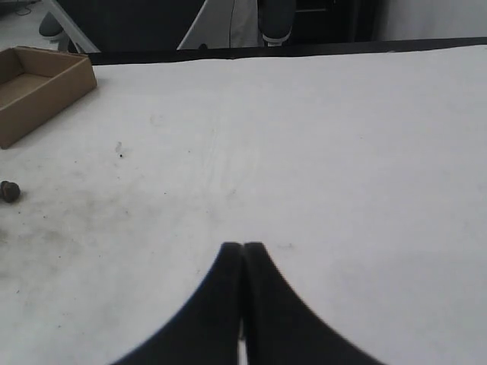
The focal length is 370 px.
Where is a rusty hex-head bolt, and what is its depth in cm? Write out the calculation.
Position in the image: (11, 188)
Endpoints: (10, 182), (10, 202)
Span in pixels = 202 - 182 = 20 px
True span ~ 1.9 cm
Depth = focal length * true span / span in pixels = 370 * 1.9 / 20 = 35.1 cm
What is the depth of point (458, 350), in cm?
22.3
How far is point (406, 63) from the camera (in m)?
0.503
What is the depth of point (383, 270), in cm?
26.7
